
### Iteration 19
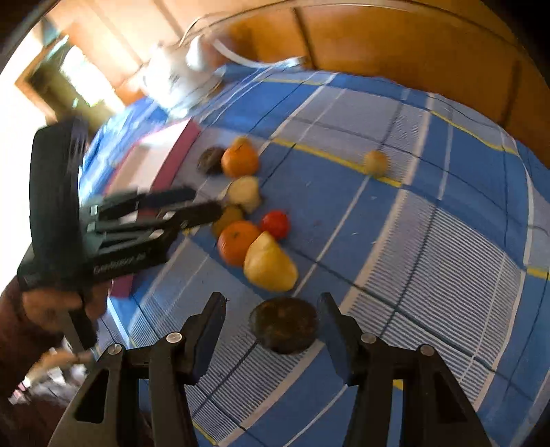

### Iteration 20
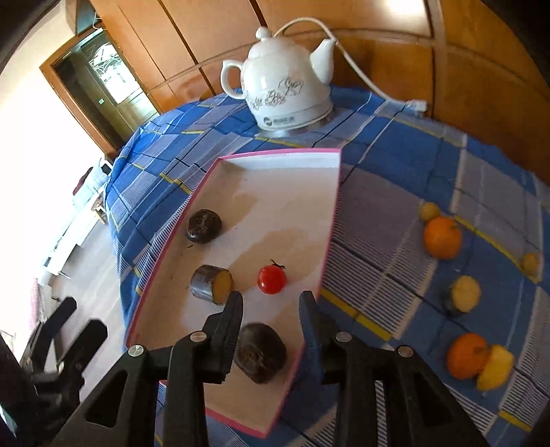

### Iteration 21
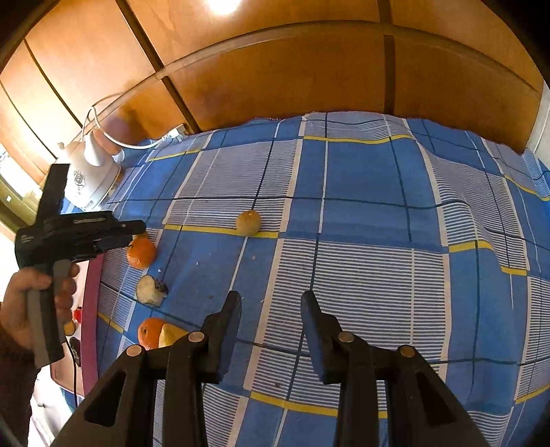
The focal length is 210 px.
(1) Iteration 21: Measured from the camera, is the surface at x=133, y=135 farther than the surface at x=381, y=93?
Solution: Yes
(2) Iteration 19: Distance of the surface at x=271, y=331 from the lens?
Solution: 5.0 inches
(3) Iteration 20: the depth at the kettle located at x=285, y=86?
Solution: 10.0 inches
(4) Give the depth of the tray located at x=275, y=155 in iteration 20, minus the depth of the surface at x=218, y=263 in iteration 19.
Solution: 2.6 inches
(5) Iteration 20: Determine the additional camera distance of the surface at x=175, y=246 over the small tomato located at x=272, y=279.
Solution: 3.0 inches
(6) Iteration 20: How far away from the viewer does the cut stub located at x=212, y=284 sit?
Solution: 7.1 inches
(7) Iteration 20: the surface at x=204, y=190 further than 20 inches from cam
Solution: No
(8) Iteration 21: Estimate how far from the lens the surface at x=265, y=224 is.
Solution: 8.9 inches
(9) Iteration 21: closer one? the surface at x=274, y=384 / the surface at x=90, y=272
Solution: The surface at x=274, y=384
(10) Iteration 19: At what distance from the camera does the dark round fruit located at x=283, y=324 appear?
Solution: 5.1 inches
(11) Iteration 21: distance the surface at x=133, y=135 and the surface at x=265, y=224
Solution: 18.9 inches
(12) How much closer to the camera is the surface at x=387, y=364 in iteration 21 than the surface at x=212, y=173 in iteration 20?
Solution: 9.4 inches
